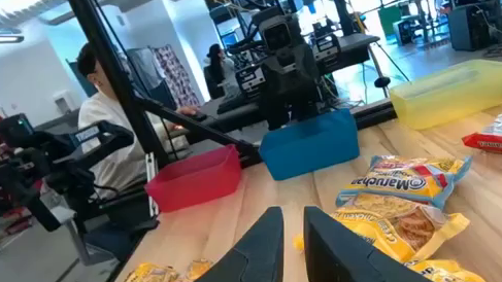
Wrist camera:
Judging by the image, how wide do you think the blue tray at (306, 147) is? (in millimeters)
Roughly 93mm.
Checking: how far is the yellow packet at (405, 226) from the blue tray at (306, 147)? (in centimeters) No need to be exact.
It comes to 30cm.
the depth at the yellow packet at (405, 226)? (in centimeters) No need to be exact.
It's 32cm away.
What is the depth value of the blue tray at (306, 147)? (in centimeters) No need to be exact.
60cm or so.
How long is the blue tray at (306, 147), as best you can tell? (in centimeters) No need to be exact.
It comes to about 17cm.
